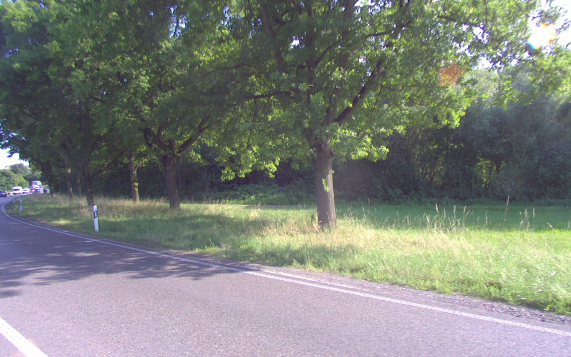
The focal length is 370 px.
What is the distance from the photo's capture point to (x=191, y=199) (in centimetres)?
4048

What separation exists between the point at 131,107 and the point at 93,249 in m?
12.6

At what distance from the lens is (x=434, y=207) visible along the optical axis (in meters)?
23.5

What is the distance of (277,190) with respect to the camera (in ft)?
125

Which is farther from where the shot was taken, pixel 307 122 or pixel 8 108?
pixel 8 108

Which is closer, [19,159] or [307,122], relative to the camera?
[307,122]

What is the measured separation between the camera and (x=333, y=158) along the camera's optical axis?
39.0ft

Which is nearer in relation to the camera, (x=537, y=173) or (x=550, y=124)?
(x=537, y=173)

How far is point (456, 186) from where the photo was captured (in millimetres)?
28079

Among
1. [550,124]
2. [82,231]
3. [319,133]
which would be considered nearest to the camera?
[319,133]

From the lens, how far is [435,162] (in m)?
29.2

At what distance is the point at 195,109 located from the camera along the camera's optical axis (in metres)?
14.8

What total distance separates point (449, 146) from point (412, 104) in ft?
52.2

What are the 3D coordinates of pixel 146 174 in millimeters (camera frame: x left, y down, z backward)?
(17419, -431, -46460)

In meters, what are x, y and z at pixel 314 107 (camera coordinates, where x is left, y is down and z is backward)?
(-0.79, -1.87, -10.05)

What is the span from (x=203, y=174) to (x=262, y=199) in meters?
9.30

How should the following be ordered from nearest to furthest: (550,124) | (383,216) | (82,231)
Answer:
(82,231), (383,216), (550,124)

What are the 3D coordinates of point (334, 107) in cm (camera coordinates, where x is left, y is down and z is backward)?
(-150, -209, -1118)

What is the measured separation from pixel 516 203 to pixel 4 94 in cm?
3019

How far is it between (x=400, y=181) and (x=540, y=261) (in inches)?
949

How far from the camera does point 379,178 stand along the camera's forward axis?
102ft

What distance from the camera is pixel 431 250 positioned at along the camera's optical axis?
7915 mm

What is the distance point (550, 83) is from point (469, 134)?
18668 millimetres
